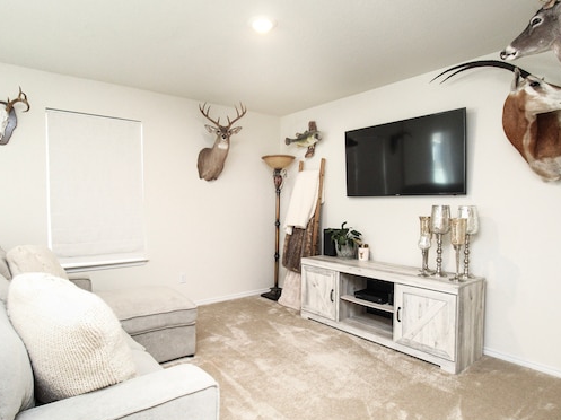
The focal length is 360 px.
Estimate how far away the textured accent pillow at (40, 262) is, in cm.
235.5
